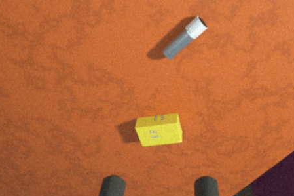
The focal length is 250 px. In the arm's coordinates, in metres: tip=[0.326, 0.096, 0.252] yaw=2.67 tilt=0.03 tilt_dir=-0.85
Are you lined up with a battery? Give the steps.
Battery: at (184, 37)
Spot straight below the gripper: (178, 4)
Offset right in the picture: about 0.009 m
Offset up in the picture: about -0.038 m
Picture right, in the arm's axes = (cos(yaw), sin(yaw)) = (cos(2.67), sin(2.67)) = (-0.891, 0.454)
Picture up, in the arm's axes = (-sin(yaw), cos(yaw)) = (-0.454, -0.891)
Move = offset right * picture right + offset up * picture up = 0.009 * (-0.891, 0.454) + (-0.038) * (-0.454, -0.891) = (0.009, 0.038) m
Target = tip + move = (0.326, 0.096) + (0.009, 0.038) = (0.335, 0.134) m
Distance to move = sqrt(0.009^2 + 0.038^2) = 0.039 m
Lined up (within 0.02 m)? 0.039 >= 0.02, so no
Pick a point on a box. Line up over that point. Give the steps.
Box: at (159, 130)
Spot straight below the gripper: (178, 4)
Offset right in the picture: about -0.036 m
Offset up in the picture: about -0.209 m
Picture right, in the arm's axes = (cos(yaw), sin(yaw)) = (cos(2.67), sin(2.67)) = (-0.891, 0.454)
Picture up, in the arm's axes = (-sin(yaw), cos(yaw)) = (-0.454, -0.891)
Move = offset right * picture right + offset up * picture up = -0.036 * (-0.891, 0.454) + (-0.209) * (-0.454, -0.891) = (0.127, 0.170) m
Target = tip + move = (0.326, 0.096) + (0.127, 0.170) = (0.453, 0.266) m
Distance to move = sqrt(0.127^2 + 0.170^2) = 0.212 m
Lined up to begin with (within 0.02 m)? 0.212 >= 0.02, so no
